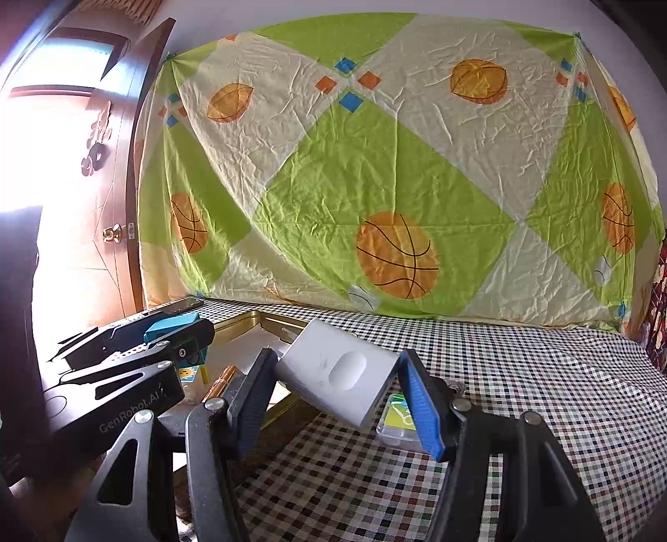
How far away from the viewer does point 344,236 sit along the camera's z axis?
18.48 inches

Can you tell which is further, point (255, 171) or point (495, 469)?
point (255, 171)

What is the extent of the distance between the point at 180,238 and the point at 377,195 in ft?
1.63

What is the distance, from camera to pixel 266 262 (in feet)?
1.81

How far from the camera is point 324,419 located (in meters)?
0.23

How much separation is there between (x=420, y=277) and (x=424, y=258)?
0.111ft

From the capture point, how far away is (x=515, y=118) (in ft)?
1.05

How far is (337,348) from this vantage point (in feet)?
0.36

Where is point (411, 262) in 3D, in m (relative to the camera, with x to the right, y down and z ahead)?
(0.134, -0.044, 0.446)

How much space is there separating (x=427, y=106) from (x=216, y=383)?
1.758 ft

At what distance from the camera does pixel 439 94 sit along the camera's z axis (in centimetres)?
35.3

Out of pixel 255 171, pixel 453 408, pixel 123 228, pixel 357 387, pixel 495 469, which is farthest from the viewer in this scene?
pixel 123 228

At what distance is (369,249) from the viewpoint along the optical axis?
46.1 centimetres

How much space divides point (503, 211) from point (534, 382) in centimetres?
29.4

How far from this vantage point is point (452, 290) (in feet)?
1.44

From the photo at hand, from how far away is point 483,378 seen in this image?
0.927 ft

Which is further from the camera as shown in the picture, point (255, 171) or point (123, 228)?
point (123, 228)

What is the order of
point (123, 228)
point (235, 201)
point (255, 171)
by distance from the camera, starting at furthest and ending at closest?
1. point (123, 228)
2. point (235, 201)
3. point (255, 171)

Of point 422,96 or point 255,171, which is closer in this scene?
point 422,96

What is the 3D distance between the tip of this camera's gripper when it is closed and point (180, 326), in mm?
106

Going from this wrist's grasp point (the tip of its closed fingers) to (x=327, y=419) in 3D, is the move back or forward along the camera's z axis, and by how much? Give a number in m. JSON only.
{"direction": "forward", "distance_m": 0.105}

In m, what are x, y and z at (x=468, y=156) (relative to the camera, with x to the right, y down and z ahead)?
(0.236, -0.235, 0.371)

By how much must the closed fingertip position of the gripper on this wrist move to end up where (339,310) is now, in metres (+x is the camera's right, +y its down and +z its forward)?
(0.006, 0.014, 0.416)

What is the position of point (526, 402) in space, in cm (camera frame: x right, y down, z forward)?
(22.6, 13.7, 21.9)

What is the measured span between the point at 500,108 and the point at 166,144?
2.701 ft

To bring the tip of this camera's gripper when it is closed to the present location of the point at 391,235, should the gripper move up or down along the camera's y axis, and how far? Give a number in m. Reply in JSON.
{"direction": "up", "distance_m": 0.129}

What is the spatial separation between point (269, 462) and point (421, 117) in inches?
21.45
